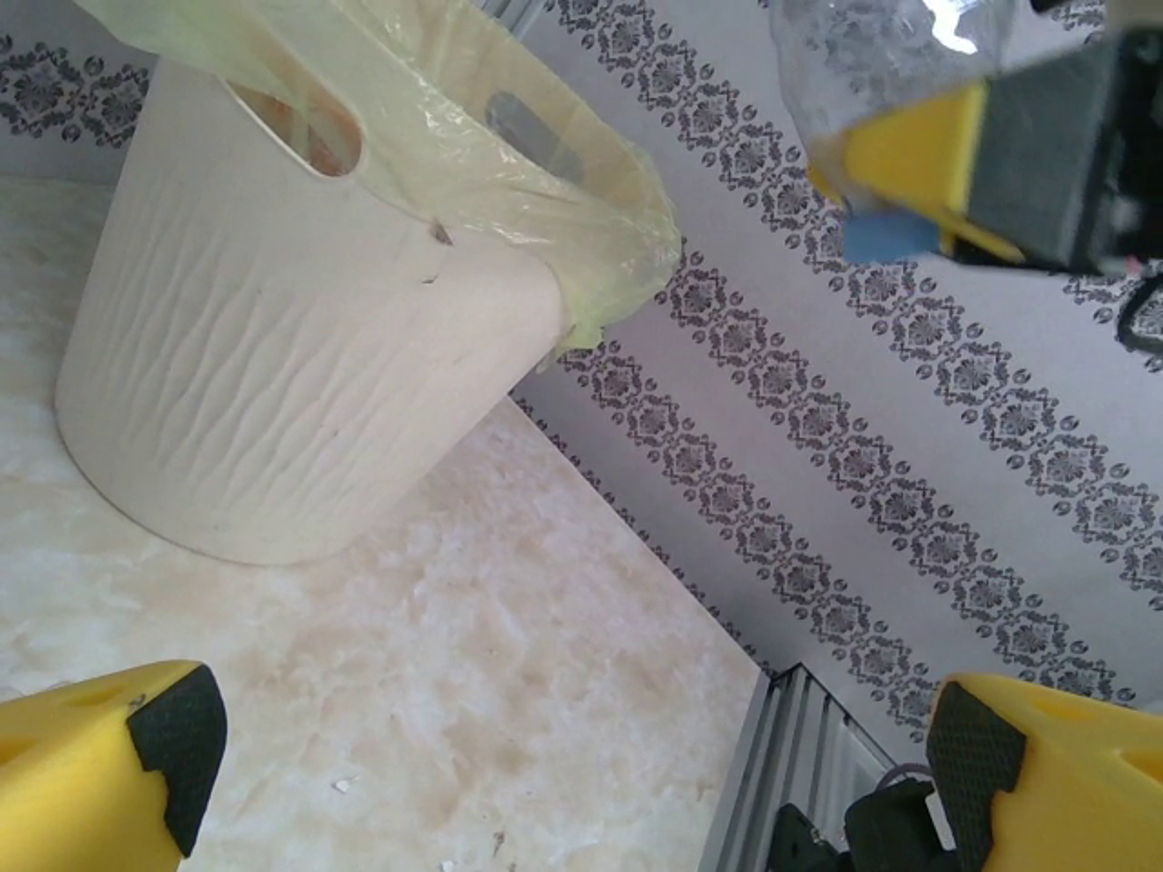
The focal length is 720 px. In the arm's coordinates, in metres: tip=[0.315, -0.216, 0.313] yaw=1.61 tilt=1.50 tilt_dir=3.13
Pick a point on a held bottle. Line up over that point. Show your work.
Held bottle: pixel (873, 55)
Going straight down, the gripper lands: below the image
Error right in the image ≈ 0.041 m
Error up in the image ≈ 0.218 m
Image right, in the arm's axes = (cos(yaw), sin(yaw)) = (cos(1.61), sin(1.61)) = (-0.039, 0.999)
Image up, in the arm's axes = (-sin(yaw), cos(yaw)) = (-0.999, -0.039)
Move = error right · image right + error up · image up = 0.041 · (-0.039, 0.999) + 0.218 · (-0.999, -0.039) = (-0.219, 0.032) m
New position = tip + move = (0.315, -0.216) + (-0.219, 0.032) = (0.096, -0.184) m
Distance to move = √((-0.219)² + 0.032²) = 0.221 m
Lined up before the move (within 0.02 m)? 0.221 ≥ 0.02, so no
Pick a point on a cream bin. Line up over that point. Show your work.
Cream bin: pixel (309, 346)
Going straight down, the gripper lands: below the image
Error right in the image ≈ -0.062 m
Error up in the image ≈ 0.232 m
Image right, in the arm's axes = (cos(yaw), sin(yaw)) = (cos(1.61), sin(1.61)) = (-0.039, 0.999)
Image up, in the arm's axes = (-sin(yaw), cos(yaw)) = (-0.999, -0.039)
Move = error right · image right + error up · image up = -0.062 · (-0.039, 0.999) + 0.232 · (-0.999, -0.039) = (-0.229, -0.071) m
New position = tip + move = (0.315, -0.216) + (-0.229, -0.071) = (0.086, -0.287) m
Distance to move = √((-0.229)² + (-0.071)²) = 0.240 m
Lined up before the move (within 0.02 m)? 0.240 ≥ 0.02, so no
